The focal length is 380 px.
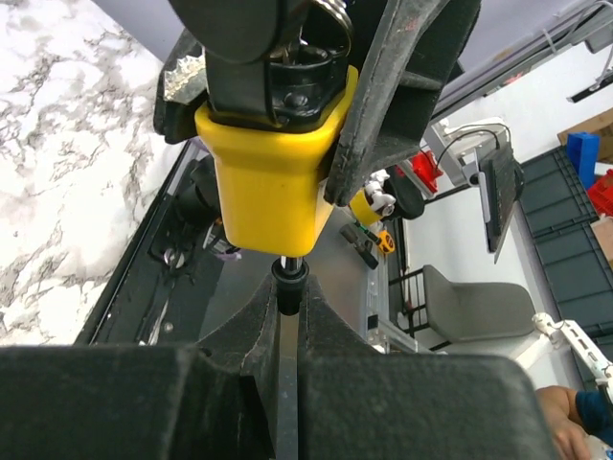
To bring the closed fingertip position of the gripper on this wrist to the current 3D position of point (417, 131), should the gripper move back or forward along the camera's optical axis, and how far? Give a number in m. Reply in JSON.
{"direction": "back", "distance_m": 0.019}

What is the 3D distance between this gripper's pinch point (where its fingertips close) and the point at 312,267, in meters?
0.614

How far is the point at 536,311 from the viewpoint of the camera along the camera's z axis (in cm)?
201.8

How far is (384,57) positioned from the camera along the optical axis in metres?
0.076

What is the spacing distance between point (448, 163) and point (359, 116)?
0.754 m

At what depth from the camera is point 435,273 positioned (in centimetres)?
221.7

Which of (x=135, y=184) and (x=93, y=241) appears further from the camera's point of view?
(x=135, y=184)

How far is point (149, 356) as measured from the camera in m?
0.034

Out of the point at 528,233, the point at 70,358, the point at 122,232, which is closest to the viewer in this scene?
the point at 70,358

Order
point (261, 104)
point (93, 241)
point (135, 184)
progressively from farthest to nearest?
point (135, 184), point (93, 241), point (261, 104)

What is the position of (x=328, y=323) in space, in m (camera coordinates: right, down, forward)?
(0.005, 0.022, 0.093)

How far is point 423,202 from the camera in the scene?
184.8 centimetres

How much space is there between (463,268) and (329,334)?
2.622 m

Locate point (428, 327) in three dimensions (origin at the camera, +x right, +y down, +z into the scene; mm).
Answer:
(651, 504, 2038)

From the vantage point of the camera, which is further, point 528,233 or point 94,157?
point 528,233

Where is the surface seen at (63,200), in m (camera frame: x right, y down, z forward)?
(-0.297, -0.041, 0.450)

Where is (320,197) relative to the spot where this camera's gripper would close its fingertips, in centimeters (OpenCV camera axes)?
(0.9, -2.7, -6.5)

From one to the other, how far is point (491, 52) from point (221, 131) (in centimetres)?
71.0

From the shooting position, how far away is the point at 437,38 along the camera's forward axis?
0.119 metres

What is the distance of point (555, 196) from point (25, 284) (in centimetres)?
256.0

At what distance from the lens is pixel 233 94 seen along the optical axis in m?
0.063

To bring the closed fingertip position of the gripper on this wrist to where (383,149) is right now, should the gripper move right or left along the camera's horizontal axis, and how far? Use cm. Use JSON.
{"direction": "right", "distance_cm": 2.8}

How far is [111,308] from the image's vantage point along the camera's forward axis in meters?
0.445

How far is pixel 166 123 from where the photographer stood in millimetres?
73

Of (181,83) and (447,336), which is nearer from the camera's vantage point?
(181,83)

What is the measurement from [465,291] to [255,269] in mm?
1969
